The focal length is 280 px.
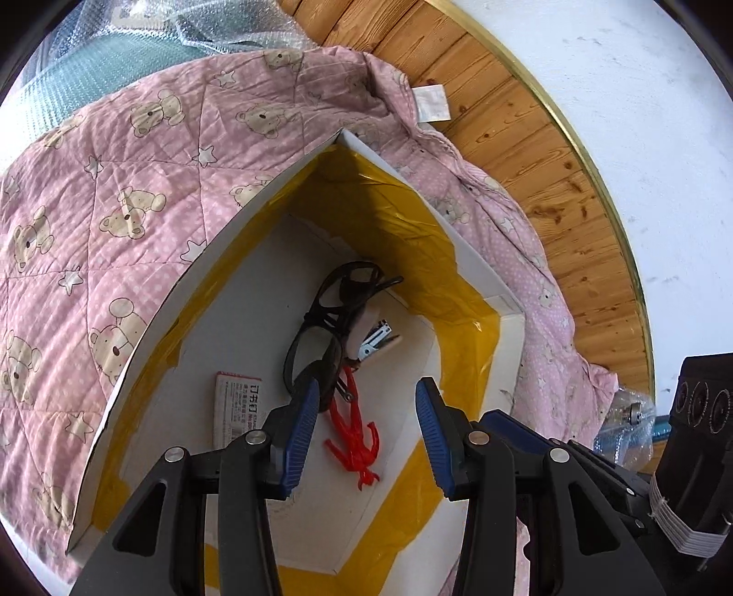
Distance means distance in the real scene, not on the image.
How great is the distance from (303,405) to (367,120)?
1.282 ft

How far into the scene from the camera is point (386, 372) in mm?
274

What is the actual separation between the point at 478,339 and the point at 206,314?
24.5 centimetres

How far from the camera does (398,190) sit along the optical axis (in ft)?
0.615

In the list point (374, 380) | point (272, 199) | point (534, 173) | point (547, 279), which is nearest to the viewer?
point (272, 199)

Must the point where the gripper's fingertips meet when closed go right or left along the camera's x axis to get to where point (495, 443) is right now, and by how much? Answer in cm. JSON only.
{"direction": "right", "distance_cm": 3.9}

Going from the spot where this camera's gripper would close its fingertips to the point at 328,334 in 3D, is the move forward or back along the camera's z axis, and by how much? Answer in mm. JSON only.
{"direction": "forward", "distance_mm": 109}

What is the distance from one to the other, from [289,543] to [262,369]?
165mm

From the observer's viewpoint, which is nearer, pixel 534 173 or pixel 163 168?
pixel 163 168

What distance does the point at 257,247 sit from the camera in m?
0.224

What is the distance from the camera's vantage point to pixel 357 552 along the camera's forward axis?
0.192m

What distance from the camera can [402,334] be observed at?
0.294m

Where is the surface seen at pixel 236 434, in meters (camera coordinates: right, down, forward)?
(-0.096, 0.092, 0.179)

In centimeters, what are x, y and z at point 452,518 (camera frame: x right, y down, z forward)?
(6.3, 15.1, 15.6)

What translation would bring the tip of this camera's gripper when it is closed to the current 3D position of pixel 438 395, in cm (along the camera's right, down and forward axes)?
(2.8, -0.2, -2.7)

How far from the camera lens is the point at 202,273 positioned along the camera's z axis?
12.1 centimetres

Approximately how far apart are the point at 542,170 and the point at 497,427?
41.9 cm

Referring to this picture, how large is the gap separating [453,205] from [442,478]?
0.386 metres

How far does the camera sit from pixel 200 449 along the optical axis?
0.167 meters

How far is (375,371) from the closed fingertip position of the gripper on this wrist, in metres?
0.140

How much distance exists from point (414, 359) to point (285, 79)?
381mm

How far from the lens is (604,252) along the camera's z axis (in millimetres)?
380

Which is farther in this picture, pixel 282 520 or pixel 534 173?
pixel 534 173

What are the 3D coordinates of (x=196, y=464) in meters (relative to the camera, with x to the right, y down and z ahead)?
(-0.052, 0.047, 0.065)

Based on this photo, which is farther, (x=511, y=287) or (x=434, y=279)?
(x=511, y=287)

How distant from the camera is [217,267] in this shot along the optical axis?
142mm

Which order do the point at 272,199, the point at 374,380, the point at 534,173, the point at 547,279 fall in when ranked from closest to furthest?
1. the point at 272,199
2. the point at 374,380
3. the point at 534,173
4. the point at 547,279
